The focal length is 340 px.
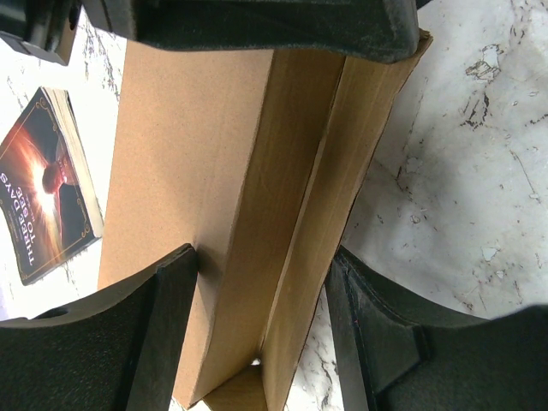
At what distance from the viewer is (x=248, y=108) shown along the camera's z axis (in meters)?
0.12

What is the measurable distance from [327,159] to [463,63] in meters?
0.06

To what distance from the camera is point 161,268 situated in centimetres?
10.9

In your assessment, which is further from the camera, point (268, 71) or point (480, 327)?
point (268, 71)

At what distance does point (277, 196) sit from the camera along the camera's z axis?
0.14 m

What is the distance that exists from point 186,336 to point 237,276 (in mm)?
39

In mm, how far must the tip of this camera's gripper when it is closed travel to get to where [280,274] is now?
24

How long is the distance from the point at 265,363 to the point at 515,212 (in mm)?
135

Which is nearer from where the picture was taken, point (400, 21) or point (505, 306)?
point (400, 21)

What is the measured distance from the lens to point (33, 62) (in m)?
0.35

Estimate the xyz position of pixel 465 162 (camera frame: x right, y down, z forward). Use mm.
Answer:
(72, -18, 127)

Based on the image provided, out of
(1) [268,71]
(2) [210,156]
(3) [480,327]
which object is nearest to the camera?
(3) [480,327]

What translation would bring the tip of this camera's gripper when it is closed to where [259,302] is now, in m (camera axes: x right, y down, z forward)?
(-0.002, 0.026, 0.013)

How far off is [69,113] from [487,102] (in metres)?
0.33

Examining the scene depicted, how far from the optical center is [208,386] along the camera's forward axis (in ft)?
0.53

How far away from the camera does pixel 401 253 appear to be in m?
0.14

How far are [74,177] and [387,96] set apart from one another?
0.924ft

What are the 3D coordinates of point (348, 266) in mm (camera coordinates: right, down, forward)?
(24, 19, 113)

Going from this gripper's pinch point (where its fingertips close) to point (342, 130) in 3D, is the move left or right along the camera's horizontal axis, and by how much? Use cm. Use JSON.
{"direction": "right", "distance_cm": 3.3}

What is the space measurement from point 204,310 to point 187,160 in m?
0.07

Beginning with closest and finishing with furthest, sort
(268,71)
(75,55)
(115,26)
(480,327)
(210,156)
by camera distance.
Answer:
(480,327), (115,26), (268,71), (210,156), (75,55)

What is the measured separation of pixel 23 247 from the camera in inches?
15.37

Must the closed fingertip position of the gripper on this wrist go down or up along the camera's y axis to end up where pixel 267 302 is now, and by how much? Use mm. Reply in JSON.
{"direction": "down", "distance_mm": 28}

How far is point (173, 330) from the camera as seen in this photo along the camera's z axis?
11.0 centimetres

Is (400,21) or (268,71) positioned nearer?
(400,21)

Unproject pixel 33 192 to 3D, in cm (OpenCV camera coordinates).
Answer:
(-25.8, -1.9, 35.1)

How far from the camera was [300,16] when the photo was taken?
3.38 inches
